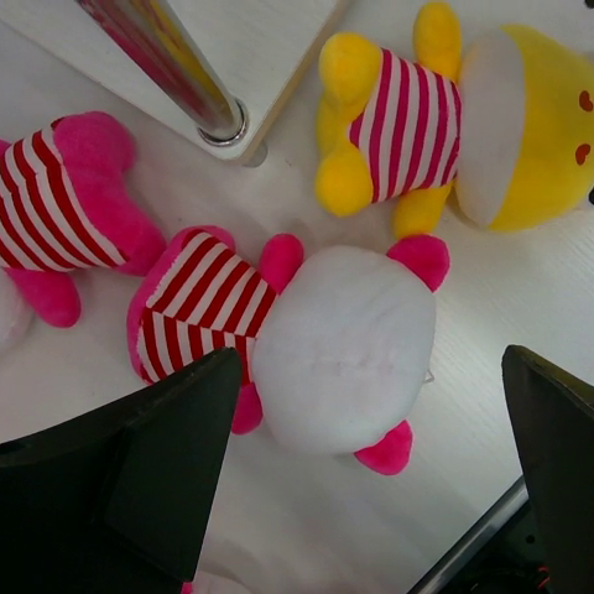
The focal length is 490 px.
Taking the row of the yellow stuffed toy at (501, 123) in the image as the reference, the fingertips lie below it.
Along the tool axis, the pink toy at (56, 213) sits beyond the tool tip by 12.0cm.
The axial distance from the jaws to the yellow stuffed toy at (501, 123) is 16.4cm.
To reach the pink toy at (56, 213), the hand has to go left.
